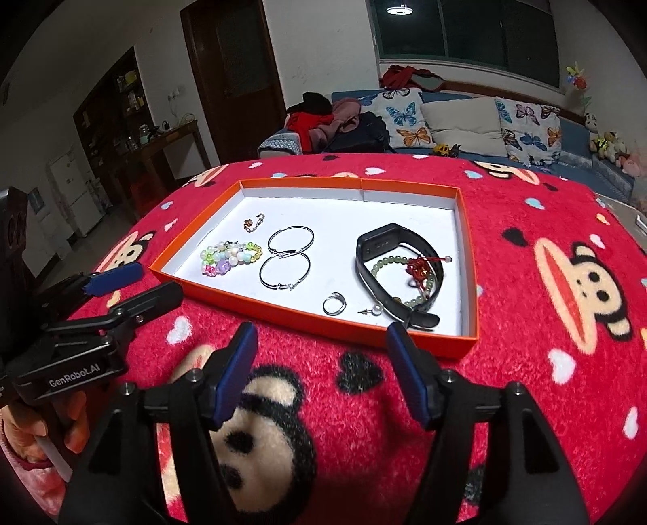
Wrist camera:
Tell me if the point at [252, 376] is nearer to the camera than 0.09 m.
no
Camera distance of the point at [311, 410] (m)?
0.133 m
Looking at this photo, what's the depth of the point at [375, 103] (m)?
1.392 m
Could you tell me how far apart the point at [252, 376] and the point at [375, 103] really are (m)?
1.738 m
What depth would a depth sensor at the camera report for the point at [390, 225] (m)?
0.210 m
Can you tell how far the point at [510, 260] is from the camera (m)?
0.194 m
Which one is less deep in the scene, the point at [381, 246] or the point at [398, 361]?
the point at [398, 361]
